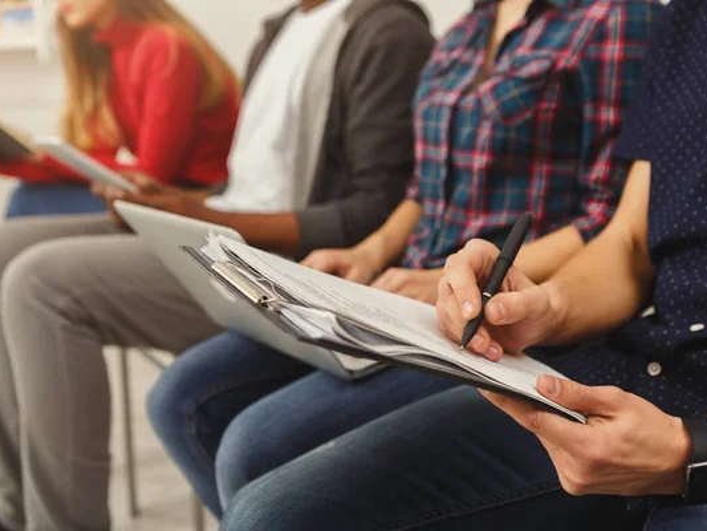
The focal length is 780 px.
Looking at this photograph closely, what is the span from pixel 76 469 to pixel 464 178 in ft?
2.13

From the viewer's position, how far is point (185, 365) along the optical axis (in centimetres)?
95

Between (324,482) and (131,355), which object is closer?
(324,482)

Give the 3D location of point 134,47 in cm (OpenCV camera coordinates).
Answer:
(-45, -45, 162)

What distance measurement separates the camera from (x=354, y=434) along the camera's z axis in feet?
2.25

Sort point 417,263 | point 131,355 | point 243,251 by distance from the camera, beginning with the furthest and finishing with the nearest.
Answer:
1. point 131,355
2. point 417,263
3. point 243,251

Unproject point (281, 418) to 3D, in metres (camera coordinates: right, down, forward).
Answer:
(-0.07, 0.16, 0.80)

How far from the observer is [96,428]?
1.09 m

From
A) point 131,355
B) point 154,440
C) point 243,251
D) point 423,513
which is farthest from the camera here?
point 131,355

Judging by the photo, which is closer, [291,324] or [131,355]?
[291,324]

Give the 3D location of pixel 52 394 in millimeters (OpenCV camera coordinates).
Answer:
(-410, 176, 1067)

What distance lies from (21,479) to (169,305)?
0.40 m

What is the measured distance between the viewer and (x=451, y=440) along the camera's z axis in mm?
648

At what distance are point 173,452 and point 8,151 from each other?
810mm

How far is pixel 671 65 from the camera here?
0.74 meters

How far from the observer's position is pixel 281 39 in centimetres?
135

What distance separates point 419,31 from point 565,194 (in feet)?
1.24

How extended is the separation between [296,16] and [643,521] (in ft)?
3.50

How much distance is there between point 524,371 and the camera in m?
0.54

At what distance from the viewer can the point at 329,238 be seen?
1075 millimetres

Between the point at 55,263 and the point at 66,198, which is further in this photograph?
the point at 66,198

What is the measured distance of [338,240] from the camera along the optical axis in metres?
1.09

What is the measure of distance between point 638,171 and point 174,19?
1.15 meters
